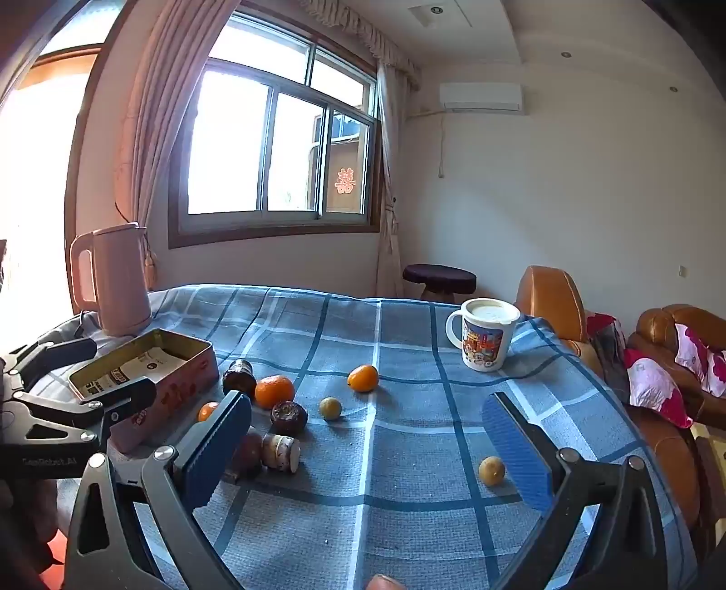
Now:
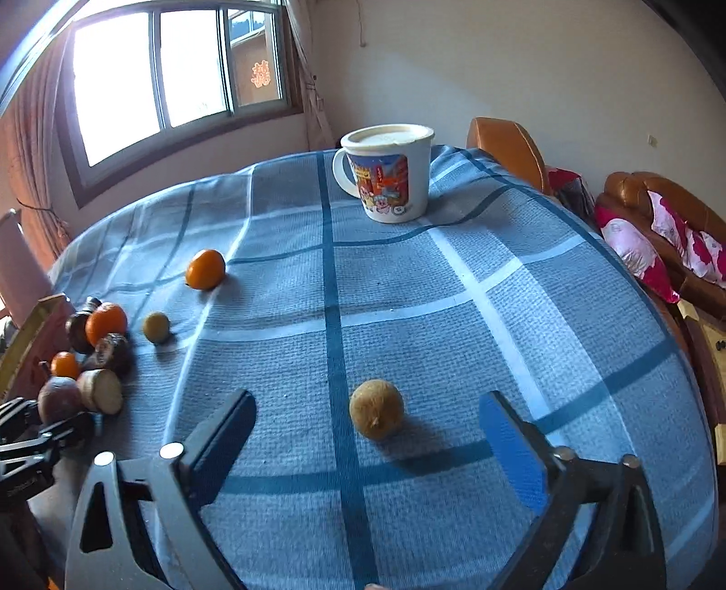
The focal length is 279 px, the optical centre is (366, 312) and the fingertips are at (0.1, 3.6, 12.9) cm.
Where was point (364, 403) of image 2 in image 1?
[490, 466]
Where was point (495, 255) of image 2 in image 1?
[547, 400]
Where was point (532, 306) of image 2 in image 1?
[564, 428]
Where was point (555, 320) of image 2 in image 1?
[576, 434]
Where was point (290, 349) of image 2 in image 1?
[436, 441]
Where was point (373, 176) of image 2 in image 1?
[479, 340]
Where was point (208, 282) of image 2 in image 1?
[366, 389]
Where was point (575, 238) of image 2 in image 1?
[593, 390]
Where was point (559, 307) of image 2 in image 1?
[579, 428]
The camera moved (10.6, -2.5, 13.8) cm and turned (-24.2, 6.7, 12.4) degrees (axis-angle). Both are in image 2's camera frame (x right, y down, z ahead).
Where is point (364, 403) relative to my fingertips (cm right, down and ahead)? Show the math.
Match in image 1: (490, 466)
Lens distortion: too large to triangulate
Depth by eye ≈ 12.2 cm
Right of the camera = (x - centre x) * depth / focal length = (364 - 366) * 12.2 / 279 = -0.1 cm
Down from the camera = (y - centre y) * depth / focal length = (403 - 312) * 12.2 / 279 = 4.0 cm
From the fingertips = (right, down, depth) - fingertips = (-0.1, 4.0, 12.2) - (0.1, 3.6, 12.9) = (-0.2, 0.4, -0.7) cm
Between the fingers? yes
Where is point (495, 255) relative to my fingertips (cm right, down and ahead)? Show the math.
Match in image 1: (547, 400)
Lens distortion: too large to triangulate
Depth by eye ≈ 19.0 cm
Right of the camera ≈ 9.7 cm
Down from the camera ≈ -4.3 cm
From the fingertips = (right, down, depth) - fingertips = (9.7, -4.3, 19.0) - (0.1, 3.6, 12.9) = (9.6, -7.9, 6.1) cm
Between the fingers? no
